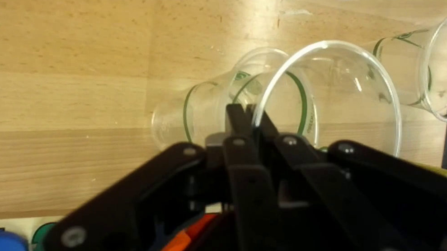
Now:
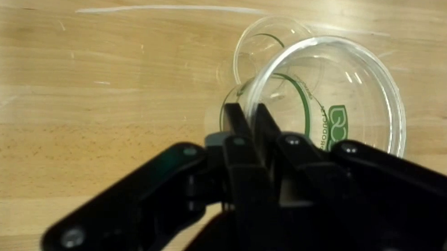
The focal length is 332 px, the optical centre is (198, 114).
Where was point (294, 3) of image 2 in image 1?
out of view
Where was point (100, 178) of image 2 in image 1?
[84, 33]
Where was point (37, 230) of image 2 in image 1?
out of view
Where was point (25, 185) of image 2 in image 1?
out of view
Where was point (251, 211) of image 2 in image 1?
on the gripper
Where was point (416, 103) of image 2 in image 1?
out of view
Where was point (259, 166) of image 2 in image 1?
on the gripper
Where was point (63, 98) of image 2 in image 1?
out of view
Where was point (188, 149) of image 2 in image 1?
on the gripper
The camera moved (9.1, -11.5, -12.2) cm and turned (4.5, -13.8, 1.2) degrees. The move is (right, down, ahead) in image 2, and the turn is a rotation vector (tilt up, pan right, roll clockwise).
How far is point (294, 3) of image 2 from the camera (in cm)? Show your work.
Match in image 1: out of view, so can't triangulate
Estimated depth ≈ 43.2 cm
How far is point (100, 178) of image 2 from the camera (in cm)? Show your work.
Match in image 1: (84, 33)
Lens distortion: small
With the camera's turn undone = (84, 33) rotated by (-4.5, 13.8, -1.2) degrees = (168, 65)
Disparity in y = 65 - 178 = -113 px
Pixels from centre = 65 - 114 = -49 px
Depth = (focal length · move down - pixels from centre · move ahead) / disparity = (332 · (-11.5) - (-49) · (-12.2)) / (-113) = (-3818 - 597.8) / (-113) = -4415.8 / (-113) = 39.1 cm
